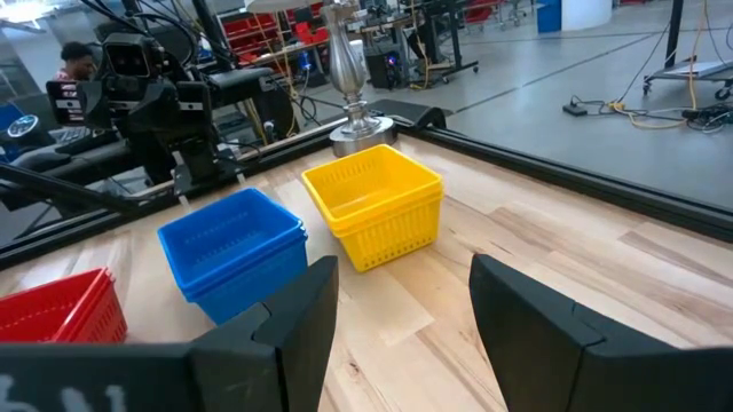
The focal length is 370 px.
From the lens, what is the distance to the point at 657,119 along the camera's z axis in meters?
2.044

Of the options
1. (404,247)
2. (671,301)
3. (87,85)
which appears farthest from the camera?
(87,85)

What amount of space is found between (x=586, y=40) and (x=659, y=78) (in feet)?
4.380

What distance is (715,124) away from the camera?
1.858 m

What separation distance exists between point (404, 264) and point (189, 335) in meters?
0.211

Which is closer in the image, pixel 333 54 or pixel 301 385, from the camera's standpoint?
pixel 301 385

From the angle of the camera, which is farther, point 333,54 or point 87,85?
point 333,54

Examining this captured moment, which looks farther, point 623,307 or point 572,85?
point 572,85

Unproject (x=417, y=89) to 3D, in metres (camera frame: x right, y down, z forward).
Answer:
(0.464, -1.121, 3.568)

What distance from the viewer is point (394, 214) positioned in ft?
1.101

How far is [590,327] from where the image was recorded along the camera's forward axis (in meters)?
0.065

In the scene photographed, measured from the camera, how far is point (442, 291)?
32.0 centimetres

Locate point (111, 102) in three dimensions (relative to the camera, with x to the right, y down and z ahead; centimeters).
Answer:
(-33.0, -13.5, 47.8)

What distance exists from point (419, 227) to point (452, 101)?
2799 mm

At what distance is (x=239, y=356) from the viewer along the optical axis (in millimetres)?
46

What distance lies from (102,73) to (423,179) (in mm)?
432

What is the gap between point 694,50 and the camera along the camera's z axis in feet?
8.376

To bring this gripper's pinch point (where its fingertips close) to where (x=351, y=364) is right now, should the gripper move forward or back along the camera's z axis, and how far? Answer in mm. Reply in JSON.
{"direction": "forward", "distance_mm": 165}

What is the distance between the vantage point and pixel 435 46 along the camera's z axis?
11.931 feet

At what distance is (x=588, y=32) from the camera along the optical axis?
3893 mm

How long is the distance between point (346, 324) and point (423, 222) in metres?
0.117

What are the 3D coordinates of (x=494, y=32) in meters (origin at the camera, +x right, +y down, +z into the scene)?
(1.581, -2.208, 4.704)

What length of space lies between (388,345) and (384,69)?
142.29 inches

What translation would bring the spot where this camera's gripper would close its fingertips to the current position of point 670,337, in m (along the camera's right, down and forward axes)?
(0.181, 0.064, 0.127)

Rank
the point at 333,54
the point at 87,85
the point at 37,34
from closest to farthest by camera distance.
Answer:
the point at 87,85 → the point at 333,54 → the point at 37,34

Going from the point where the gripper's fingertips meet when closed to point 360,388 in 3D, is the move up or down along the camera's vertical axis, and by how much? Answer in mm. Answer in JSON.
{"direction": "down", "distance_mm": 105}

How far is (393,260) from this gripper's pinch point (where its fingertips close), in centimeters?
26.8
